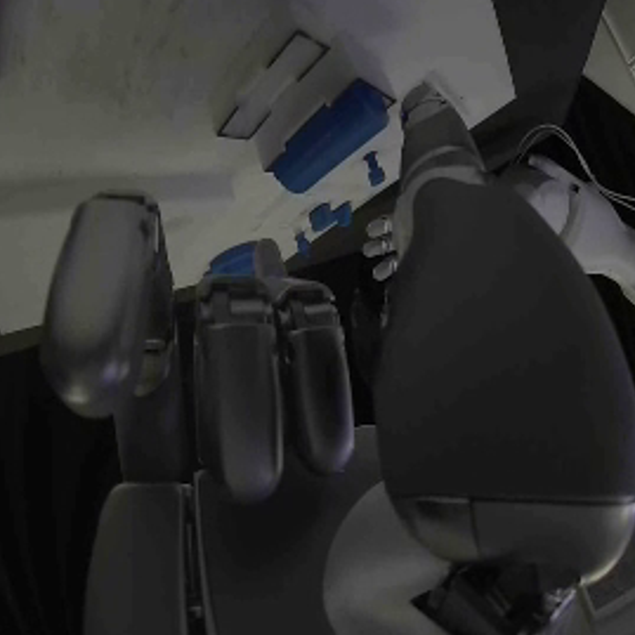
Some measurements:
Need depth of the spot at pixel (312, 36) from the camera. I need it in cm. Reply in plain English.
That's 9.4 centimeters.

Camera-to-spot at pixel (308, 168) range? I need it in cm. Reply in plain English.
It's 14.9 centimeters away.

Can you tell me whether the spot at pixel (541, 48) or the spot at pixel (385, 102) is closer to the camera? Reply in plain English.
The spot at pixel (385, 102) is closer to the camera.

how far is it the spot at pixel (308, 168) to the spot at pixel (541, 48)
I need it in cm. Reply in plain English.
Close to 22.5 centimeters.

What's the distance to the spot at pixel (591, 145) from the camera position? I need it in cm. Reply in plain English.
Looks like 85.9 centimeters.

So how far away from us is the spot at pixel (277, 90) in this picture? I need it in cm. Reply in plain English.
11.6 centimeters from the camera.

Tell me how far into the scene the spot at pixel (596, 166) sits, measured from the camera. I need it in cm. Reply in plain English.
Somewhere near 86.0 centimeters.

